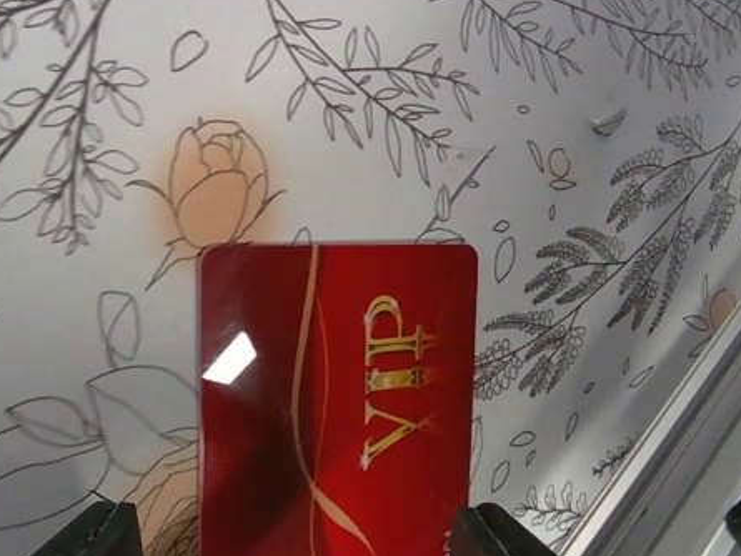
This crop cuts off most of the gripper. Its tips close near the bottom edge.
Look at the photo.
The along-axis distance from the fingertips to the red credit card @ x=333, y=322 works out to 0.03 m.
